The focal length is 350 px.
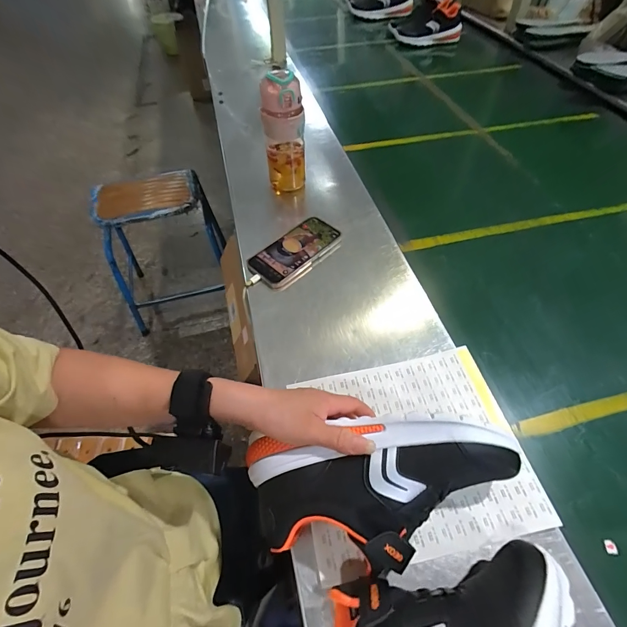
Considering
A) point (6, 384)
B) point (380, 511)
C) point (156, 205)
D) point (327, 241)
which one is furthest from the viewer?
point (156, 205)

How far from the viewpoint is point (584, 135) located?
1463 millimetres

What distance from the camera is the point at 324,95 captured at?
101.1cm

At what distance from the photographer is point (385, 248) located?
589mm

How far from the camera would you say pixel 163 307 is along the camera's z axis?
1382mm

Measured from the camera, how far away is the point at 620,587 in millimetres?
346

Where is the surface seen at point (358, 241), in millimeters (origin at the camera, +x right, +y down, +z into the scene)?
(78, -125, 604)

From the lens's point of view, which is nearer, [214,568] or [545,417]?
[214,568]

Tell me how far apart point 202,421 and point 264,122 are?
505mm

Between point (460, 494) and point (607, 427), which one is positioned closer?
point (460, 494)

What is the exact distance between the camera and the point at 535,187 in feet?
5.426

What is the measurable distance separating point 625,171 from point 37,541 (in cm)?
219.4

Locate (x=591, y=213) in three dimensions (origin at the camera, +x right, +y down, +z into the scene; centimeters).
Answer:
(53.2, -19.1, 66.2)

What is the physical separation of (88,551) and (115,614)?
52 mm

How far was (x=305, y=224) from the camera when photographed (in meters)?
0.606

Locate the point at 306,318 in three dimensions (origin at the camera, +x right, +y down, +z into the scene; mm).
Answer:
(-12, 8, 589)

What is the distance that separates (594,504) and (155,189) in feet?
3.927

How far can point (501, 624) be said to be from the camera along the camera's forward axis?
0.246 m

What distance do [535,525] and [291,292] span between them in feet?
1.360

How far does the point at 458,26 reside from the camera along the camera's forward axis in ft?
3.840

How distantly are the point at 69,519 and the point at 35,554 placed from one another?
0.023 meters

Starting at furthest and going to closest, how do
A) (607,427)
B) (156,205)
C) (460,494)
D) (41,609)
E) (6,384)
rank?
(156,205) > (607,427) > (460,494) > (6,384) > (41,609)

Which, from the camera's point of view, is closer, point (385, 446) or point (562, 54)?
point (385, 446)
